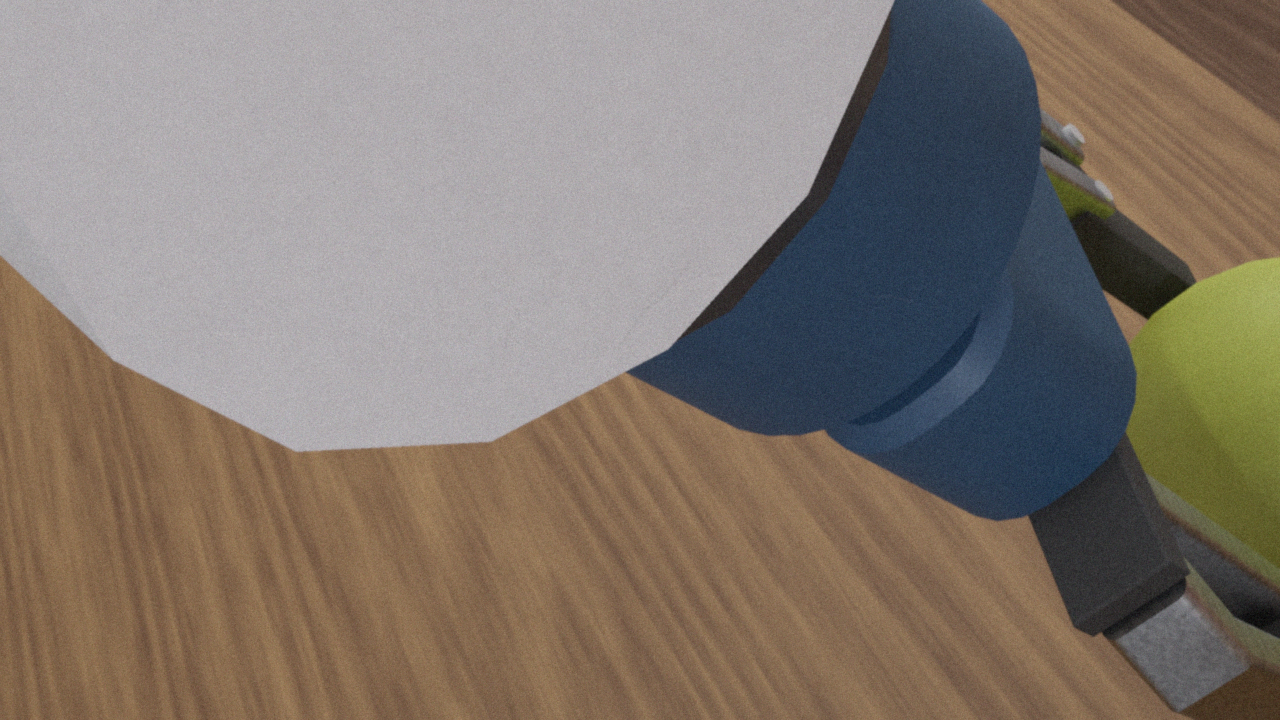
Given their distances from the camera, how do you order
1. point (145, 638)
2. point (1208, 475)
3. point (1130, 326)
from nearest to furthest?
point (1208, 475) → point (145, 638) → point (1130, 326)

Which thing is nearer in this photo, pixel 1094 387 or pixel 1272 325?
pixel 1094 387

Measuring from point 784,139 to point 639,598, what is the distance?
0.312m

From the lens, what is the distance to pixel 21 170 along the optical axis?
0.617ft

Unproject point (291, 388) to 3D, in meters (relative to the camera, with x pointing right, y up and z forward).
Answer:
(-0.034, -0.003, 0.214)

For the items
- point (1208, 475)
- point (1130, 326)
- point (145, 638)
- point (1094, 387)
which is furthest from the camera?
point (1130, 326)

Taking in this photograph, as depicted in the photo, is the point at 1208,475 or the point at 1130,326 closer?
the point at 1208,475

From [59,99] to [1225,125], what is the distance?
564 millimetres

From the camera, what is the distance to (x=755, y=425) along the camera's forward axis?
30.6cm

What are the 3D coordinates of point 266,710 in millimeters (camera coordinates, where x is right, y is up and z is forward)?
(-88, -83, 523)

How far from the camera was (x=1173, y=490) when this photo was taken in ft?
1.225

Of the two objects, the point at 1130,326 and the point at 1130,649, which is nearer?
the point at 1130,649

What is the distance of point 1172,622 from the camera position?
309mm

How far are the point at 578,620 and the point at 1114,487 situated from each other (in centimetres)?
24.1

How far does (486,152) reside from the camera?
0.216 meters

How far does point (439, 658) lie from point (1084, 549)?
0.248 metres

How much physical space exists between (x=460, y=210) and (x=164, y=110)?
0.034m

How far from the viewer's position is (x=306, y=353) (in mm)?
213

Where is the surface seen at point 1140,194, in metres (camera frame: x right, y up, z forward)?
(0.151, 0.050, 0.670)

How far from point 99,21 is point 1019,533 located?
1.275 feet

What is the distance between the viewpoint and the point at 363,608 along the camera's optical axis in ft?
1.806

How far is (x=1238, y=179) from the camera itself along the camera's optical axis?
0.670 meters

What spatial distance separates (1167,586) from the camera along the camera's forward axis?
308mm
